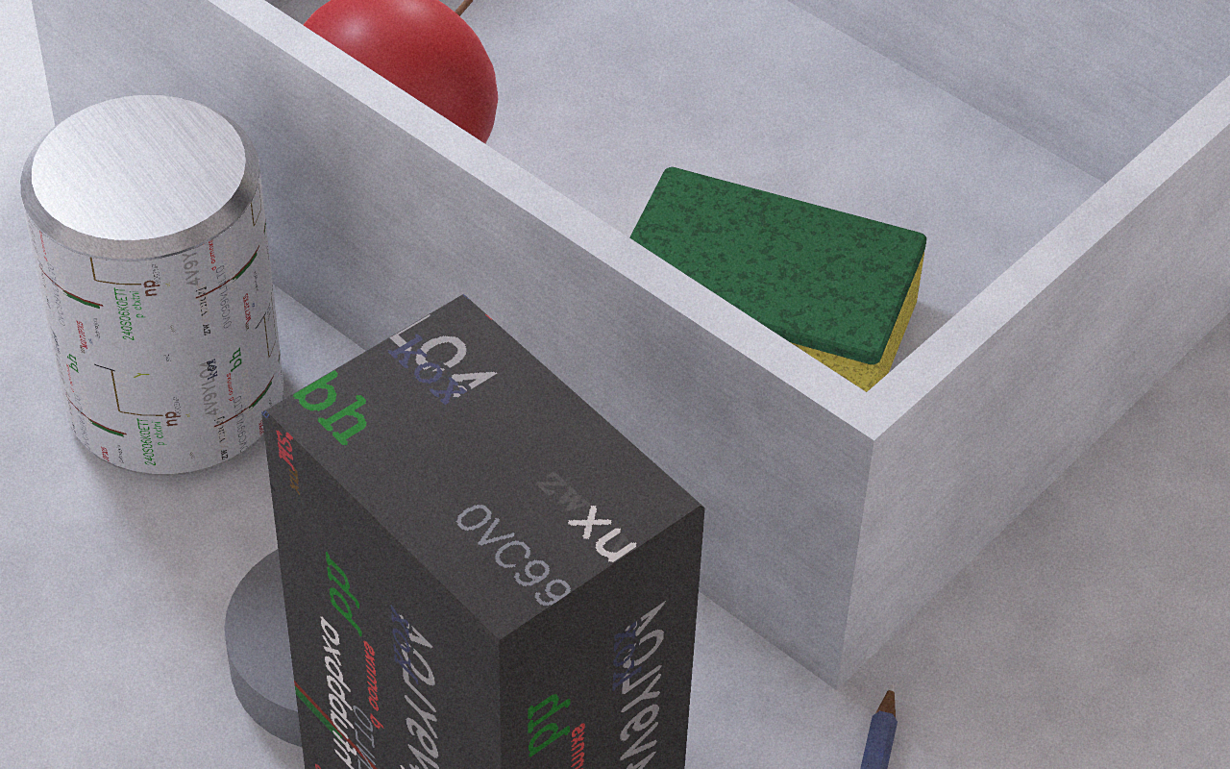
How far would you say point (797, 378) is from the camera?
0.72 m

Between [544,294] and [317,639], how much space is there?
6.03 inches

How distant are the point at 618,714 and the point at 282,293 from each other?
1.010 ft

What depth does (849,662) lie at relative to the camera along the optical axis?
0.79m

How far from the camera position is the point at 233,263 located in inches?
31.09

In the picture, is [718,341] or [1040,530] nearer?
[718,341]

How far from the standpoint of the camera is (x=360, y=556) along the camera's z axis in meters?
0.62

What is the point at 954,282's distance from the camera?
0.91 meters

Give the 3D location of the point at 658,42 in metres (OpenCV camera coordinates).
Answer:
(0.017, -0.134, 0.998)

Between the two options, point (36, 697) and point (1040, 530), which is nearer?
point (36, 697)

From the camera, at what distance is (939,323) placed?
0.90 metres

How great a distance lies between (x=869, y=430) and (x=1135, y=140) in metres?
0.27

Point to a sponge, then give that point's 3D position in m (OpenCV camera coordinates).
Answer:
(792, 267), at (0.061, -0.040, 0.868)

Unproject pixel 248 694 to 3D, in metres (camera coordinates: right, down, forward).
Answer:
(-0.112, 0.095, 0.774)

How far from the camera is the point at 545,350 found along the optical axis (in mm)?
803

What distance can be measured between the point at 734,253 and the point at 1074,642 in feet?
0.58

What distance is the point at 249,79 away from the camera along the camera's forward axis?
83.7 cm

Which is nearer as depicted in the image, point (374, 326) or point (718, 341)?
point (718, 341)
